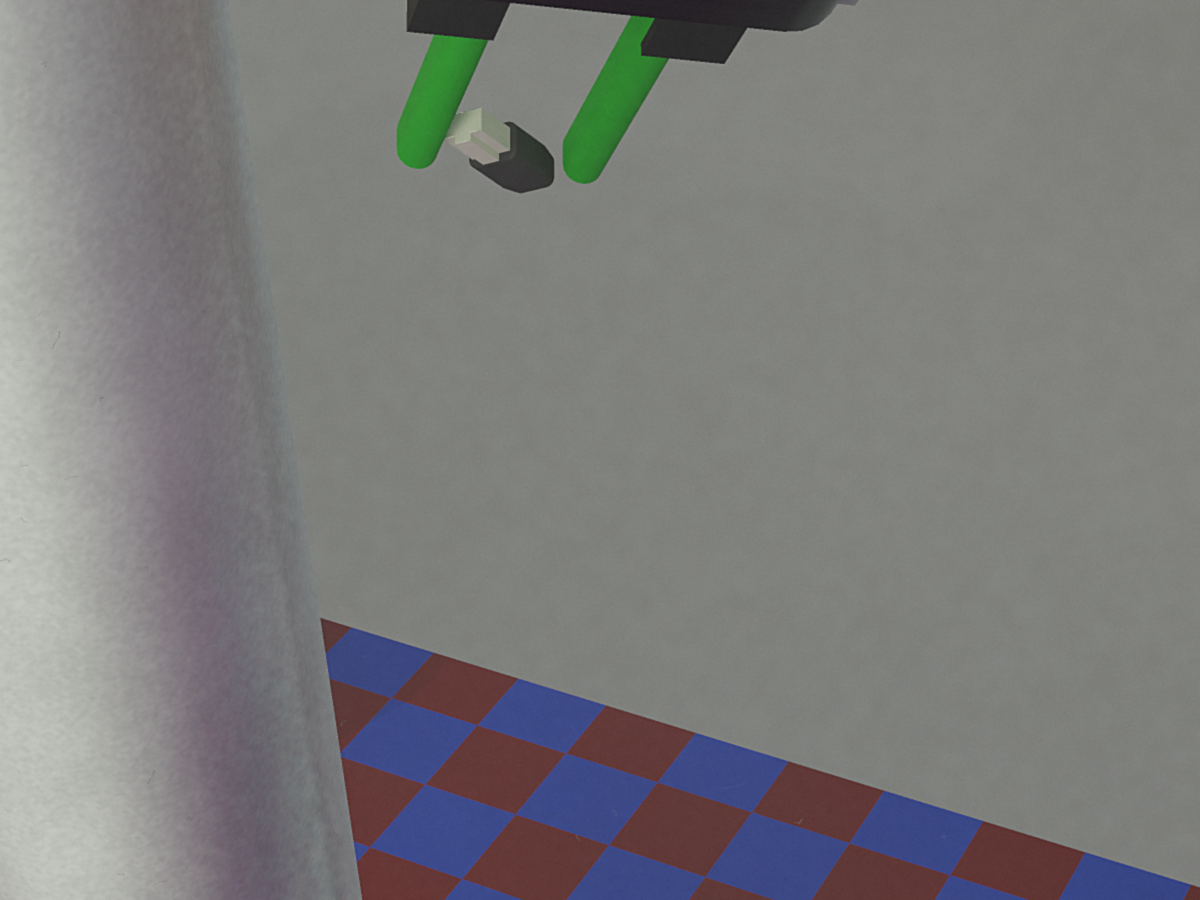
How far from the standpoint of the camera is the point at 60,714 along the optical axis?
264 mm

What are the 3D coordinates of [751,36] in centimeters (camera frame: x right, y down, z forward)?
(16.6, -45.4, 296.4)

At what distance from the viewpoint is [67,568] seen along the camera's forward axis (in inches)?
9.93

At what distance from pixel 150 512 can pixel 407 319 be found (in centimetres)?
222.6

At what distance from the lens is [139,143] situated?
230 millimetres

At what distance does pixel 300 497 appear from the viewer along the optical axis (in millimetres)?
281

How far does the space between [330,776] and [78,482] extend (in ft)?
0.221

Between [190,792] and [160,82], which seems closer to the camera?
[160,82]

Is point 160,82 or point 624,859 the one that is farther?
point 624,859

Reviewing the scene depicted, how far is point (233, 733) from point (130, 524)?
3.3cm

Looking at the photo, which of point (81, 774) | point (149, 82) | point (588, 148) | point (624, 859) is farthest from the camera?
point (624, 859)

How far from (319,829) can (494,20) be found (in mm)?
363

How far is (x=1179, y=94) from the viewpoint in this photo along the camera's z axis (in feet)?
9.217

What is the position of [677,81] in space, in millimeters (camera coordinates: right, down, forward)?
(83, -393, 2875)

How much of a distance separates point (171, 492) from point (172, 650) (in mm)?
19

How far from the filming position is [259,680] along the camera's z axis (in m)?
0.277

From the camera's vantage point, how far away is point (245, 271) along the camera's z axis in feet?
0.831

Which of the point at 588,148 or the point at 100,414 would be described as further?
the point at 588,148

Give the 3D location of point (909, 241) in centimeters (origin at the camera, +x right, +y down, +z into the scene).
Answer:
(29.4, -19.8, 256.4)

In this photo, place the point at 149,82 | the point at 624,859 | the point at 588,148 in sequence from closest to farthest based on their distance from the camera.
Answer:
the point at 149,82 → the point at 588,148 → the point at 624,859

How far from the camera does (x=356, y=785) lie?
0.828 meters

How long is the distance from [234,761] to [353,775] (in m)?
0.560

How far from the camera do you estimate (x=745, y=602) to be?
2.090 m
